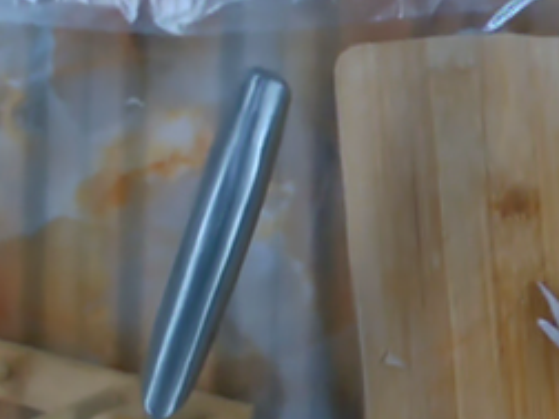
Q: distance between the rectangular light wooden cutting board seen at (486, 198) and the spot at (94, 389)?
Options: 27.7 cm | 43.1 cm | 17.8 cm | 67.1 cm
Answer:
17.8 cm
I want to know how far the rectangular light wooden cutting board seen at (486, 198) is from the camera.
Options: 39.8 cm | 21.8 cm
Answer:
39.8 cm
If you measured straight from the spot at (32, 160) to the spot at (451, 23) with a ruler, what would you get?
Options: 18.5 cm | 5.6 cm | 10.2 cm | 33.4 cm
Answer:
18.5 cm
